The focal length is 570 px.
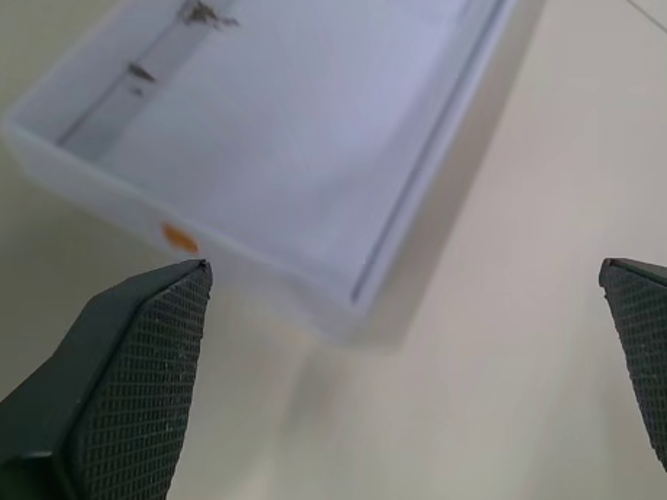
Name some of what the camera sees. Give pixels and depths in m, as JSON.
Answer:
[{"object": "lid", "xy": [292, 96], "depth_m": 0.187}]

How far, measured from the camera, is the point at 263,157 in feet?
0.573

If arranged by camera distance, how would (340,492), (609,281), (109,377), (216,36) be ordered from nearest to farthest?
(109,377) → (609,281) → (340,492) → (216,36)

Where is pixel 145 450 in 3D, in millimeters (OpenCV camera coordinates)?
(-23, 25, 72)

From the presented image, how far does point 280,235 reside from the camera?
16.4 cm

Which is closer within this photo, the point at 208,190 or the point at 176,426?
the point at 176,426

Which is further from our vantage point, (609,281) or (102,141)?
(102,141)

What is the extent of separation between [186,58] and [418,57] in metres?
0.082

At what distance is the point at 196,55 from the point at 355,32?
0.059 metres

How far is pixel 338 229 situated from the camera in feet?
0.555

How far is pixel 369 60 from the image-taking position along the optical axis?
0.202 metres

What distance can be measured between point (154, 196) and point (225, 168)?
0.073 feet

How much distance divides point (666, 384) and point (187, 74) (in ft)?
0.516

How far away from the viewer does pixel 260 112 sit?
0.182m

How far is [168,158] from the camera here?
0.167 meters

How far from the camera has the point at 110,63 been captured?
0.176 meters

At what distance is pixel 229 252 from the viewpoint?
14.3 centimetres

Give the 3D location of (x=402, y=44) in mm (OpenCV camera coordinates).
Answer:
(25, -76, 209)
